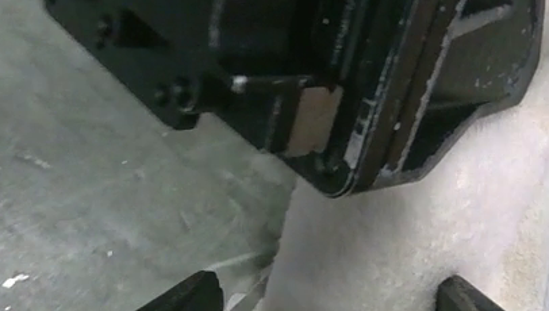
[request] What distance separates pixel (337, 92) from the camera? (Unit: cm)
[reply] ~7.1 centimeters
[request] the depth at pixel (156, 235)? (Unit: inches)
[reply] ~7.0 inches
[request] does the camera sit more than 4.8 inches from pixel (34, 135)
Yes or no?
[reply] yes
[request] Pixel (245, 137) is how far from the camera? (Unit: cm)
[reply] ~7.1 centimeters
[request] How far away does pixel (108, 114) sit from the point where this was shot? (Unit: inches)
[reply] ~6.9 inches
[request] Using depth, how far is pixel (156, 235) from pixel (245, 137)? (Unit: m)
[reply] ~0.113 meters
